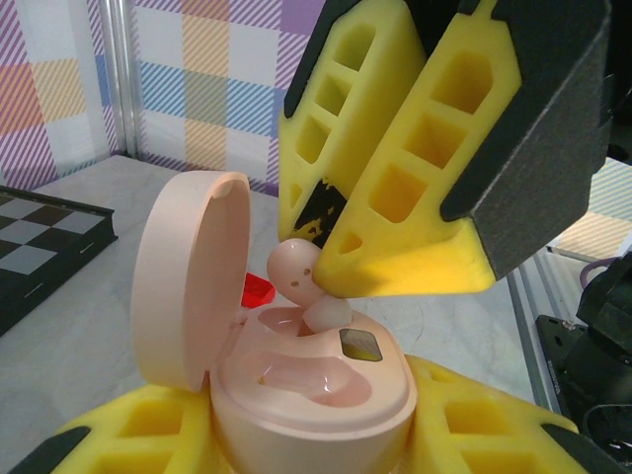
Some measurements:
Is the earbud seen at <296, 269> or the pale pink charging case seen at <316, 395> the nearer one?
The pale pink charging case.
what depth is the surface at <480, 208> at
A rough figure will do.
~6 cm.
Quick one: depth of the surface at <120, 138>? A rough figure will do.
~77 cm.
The surface at <499, 327> — depth? A rough figure will do.
~46 cm.
